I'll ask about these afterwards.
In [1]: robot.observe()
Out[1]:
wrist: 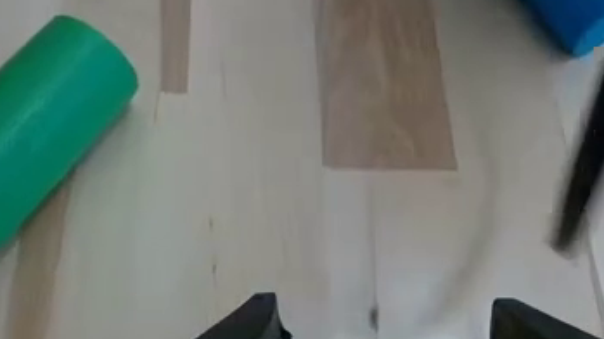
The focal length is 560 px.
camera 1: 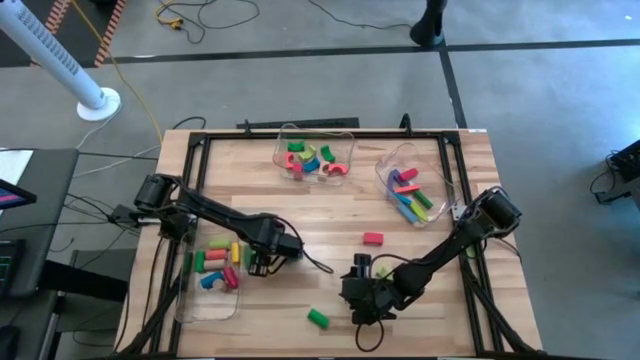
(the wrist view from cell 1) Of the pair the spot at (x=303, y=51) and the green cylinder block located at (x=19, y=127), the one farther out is the spot at (x=303, y=51).
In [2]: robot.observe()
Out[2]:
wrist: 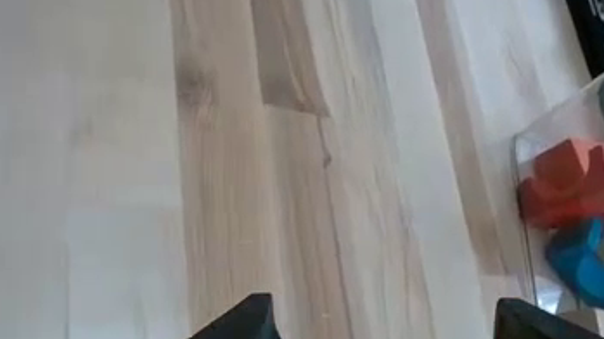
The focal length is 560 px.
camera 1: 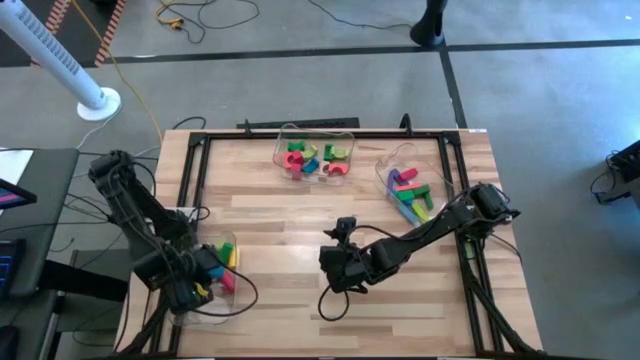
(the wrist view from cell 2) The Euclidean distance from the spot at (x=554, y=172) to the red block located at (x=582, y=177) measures 2.0 cm.
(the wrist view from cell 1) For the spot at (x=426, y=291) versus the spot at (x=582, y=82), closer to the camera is the spot at (x=426, y=291).
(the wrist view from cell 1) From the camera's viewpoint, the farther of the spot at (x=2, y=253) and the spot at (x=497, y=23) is the spot at (x=497, y=23).
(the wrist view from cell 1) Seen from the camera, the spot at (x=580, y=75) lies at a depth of 21.5 cm.
